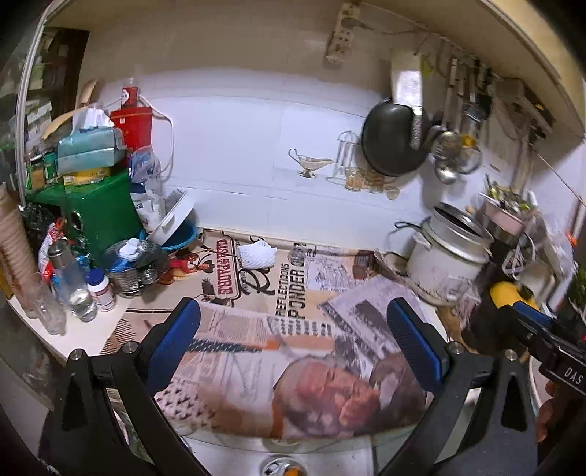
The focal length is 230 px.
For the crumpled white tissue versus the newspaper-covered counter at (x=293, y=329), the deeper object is the crumpled white tissue.
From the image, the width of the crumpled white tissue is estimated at 0.106 m.
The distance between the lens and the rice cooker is 0.508 m.
